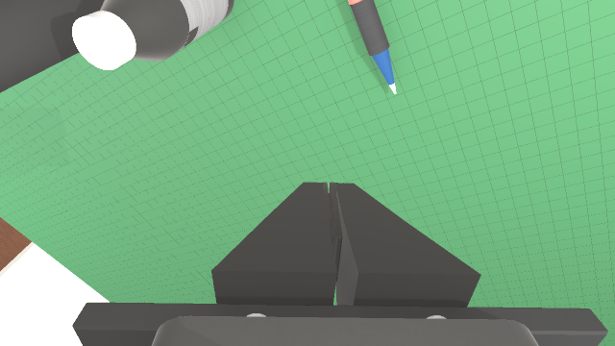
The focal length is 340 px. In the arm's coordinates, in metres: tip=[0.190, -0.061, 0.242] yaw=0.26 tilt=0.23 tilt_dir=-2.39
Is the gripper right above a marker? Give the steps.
Marker: at (374, 37)
Spot straight below the gripper: (366, 25)
Gap right in the picture ≈ 0.008 m
Gap up in the picture ≈ -0.008 m
Picture right, in the arm's axes = (cos(yaw), sin(yaw)) = (cos(0.26), sin(0.26)) = (0.966, 0.257)
Picture up, in the arm's axes = (-sin(yaw), cos(yaw)) = (-0.257, 0.966)
Move = gap right * picture right + gap up * picture up = 0.008 * (0.966, 0.257) + (-0.008) * (-0.257, 0.966) = (0.010, -0.006) m
Target = tip + move = (0.190, -0.061) + (0.010, -0.006) = (0.200, -0.067) m
Distance to move = sqrt(0.010^2 + (-0.006)^2) = 0.012 m
Lined up (within 0.02 m)? 0.012 < 0.02, so yes
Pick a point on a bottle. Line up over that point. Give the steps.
Bottle: at (144, 29)
Spot straight below the gripper: (366, 25)
Gap right in the picture ≈ -0.130 m
Gap up in the picture ≈ 0.014 m
Picture right, in the arm's axes = (cos(yaw), sin(yaw)) = (cos(0.26), sin(0.26)) = (0.966, 0.257)
Picture up, in the arm's axes = (-sin(yaw), cos(yaw)) = (-0.257, 0.966)
Move = gap right * picture right + gap up * picture up = -0.130 * (0.966, 0.257) + 0.014 * (-0.257, 0.966) = (-0.129, -0.020) m
Target = tip + move = (0.190, -0.061) + (-0.129, -0.020) = (0.061, -0.081) m
Distance to move = sqrt((-0.129)^2 + (-0.020)^2) = 0.131 m
Already lined up (within 0.02 m)? 0.131 >= 0.02, so no
